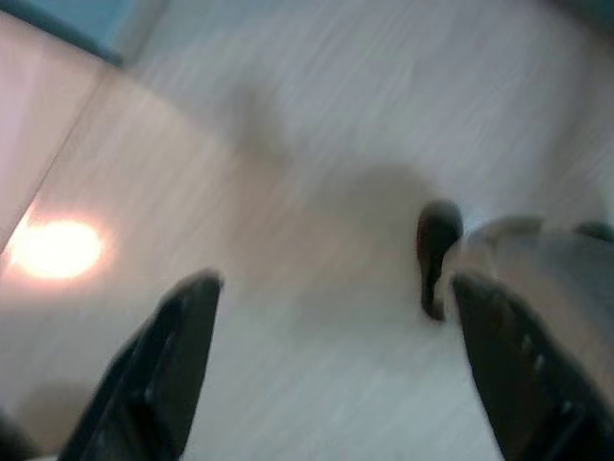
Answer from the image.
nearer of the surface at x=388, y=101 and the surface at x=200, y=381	The surface at x=200, y=381
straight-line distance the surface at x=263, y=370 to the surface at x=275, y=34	54.8 cm
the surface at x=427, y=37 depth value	59.1 cm
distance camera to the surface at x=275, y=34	61.0 cm
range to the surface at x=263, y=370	66.7 cm
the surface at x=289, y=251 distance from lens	63.2 cm
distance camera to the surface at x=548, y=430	6.8 cm
